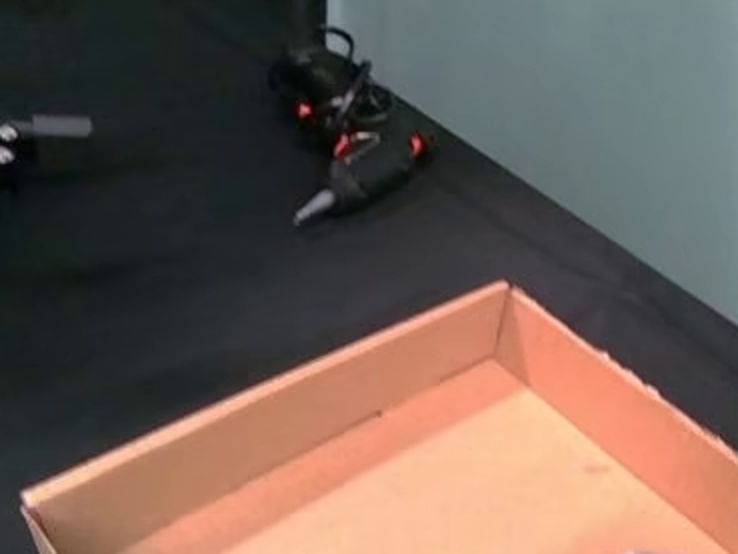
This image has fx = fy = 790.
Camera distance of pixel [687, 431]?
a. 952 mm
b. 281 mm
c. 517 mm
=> b
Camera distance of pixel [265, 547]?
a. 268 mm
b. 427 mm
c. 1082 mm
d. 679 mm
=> a
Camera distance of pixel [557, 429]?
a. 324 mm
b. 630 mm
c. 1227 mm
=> a
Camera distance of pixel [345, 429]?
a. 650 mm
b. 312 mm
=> b
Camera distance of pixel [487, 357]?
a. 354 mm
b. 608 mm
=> a
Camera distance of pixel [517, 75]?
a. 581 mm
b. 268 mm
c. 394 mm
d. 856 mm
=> d
